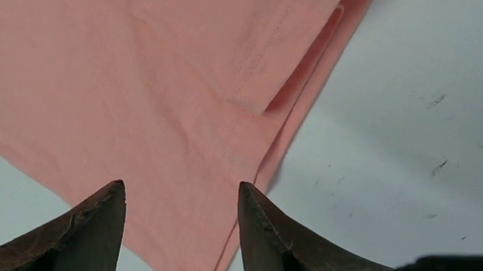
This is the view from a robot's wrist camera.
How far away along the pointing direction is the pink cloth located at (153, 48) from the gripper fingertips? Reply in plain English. The axial distance from the jaws to the pink cloth located at (153, 48) is 13.2 centimeters.
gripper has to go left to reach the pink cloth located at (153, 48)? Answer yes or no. yes
